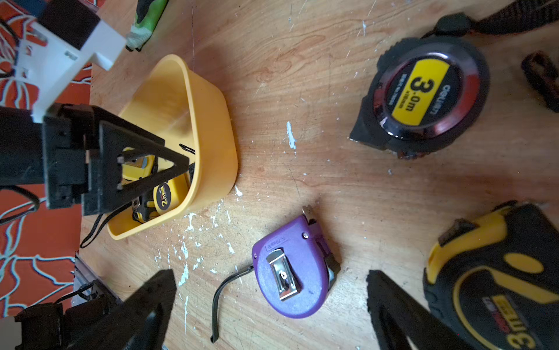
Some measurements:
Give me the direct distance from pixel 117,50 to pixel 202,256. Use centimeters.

23.1 centimeters

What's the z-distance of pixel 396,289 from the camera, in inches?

3.1 inches

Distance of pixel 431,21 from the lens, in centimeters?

13.8 centimeters

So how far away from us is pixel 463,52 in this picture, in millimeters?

100 millimeters

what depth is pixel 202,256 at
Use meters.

0.265 meters

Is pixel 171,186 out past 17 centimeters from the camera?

yes

